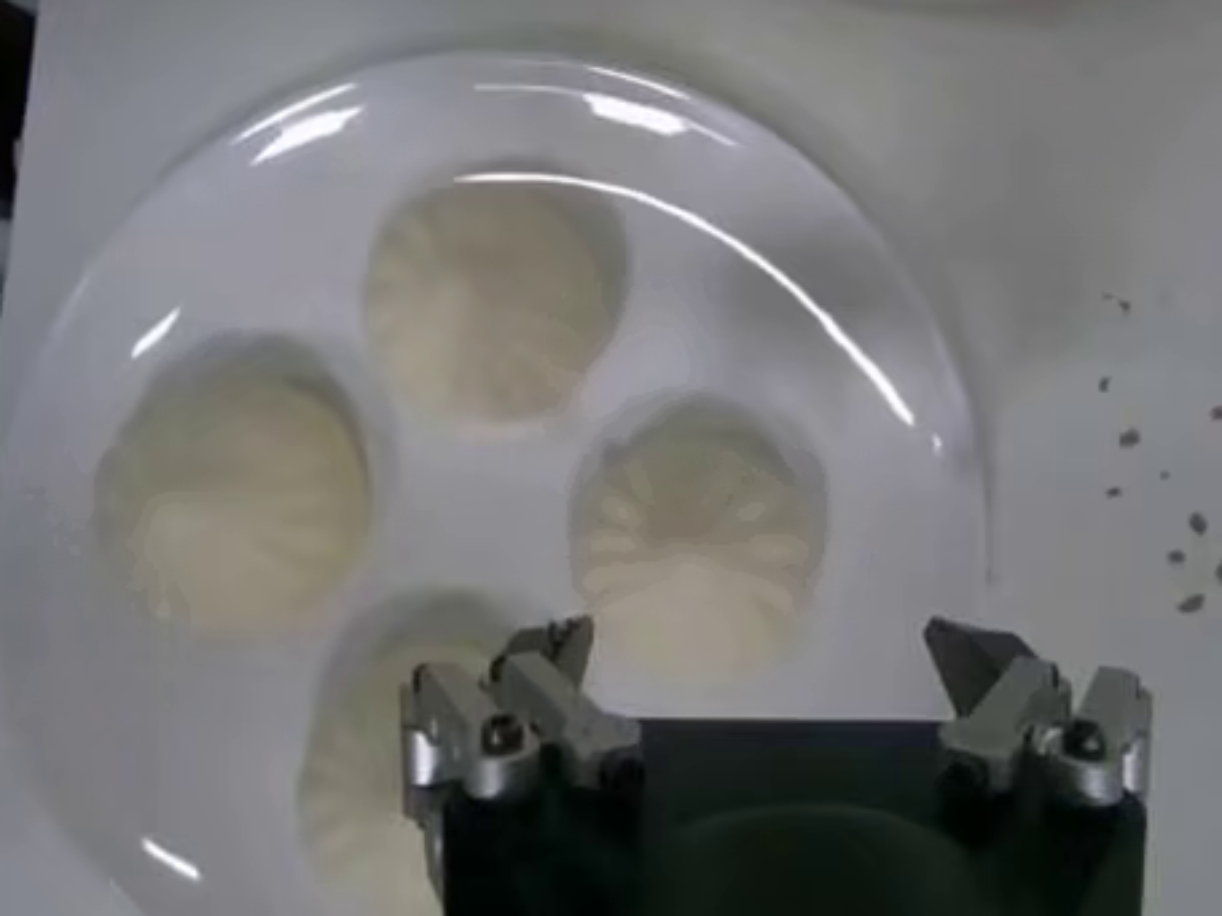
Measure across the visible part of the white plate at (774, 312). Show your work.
Physical size: about 32.1 cm
Edge pixels: (9, 601), (921, 304)
Apparent size = sqrt((921 - 9)^2 + (601 - 304)^2) = 959 px
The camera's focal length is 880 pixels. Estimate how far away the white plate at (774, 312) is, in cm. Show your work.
Distance from the camera = focal length * physical size / apparent size = 880 * 32.1 / 959 = 29.5 cm
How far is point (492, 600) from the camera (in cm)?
30.5
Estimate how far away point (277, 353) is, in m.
0.303
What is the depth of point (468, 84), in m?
0.299
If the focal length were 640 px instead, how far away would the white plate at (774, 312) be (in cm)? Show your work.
Distance from the camera = focal length * physical size / apparent size = 640 * 32.1 / 959 = 21.4 cm
